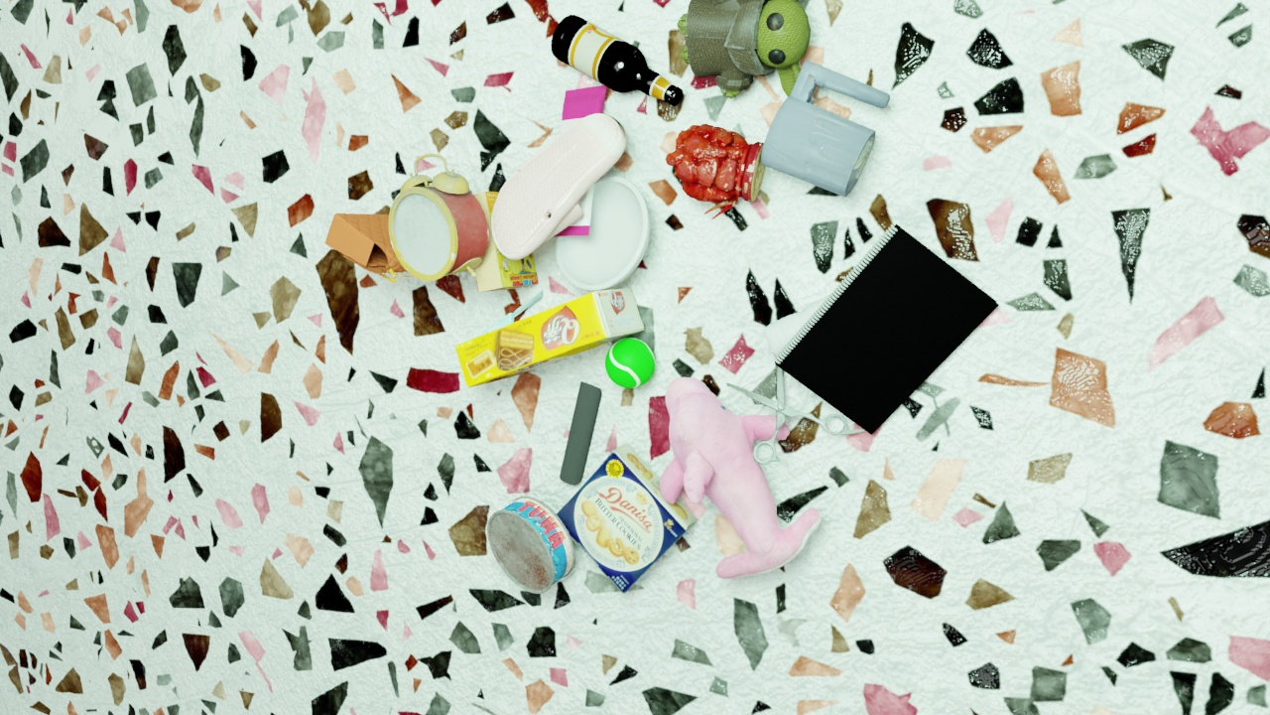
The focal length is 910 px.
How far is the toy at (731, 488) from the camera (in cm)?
110.8
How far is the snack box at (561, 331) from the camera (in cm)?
120.3
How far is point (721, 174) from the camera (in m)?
1.040
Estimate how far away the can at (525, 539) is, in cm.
127.2
